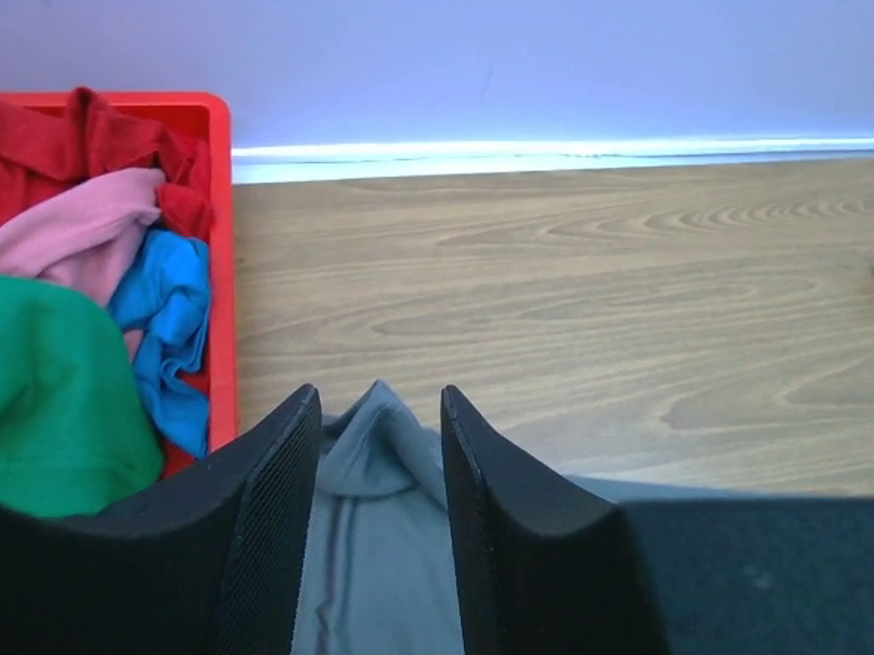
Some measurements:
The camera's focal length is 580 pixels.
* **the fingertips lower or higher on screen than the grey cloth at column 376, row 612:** Higher.
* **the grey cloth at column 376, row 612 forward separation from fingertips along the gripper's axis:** 0.007 m.
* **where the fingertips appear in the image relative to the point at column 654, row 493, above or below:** Above.
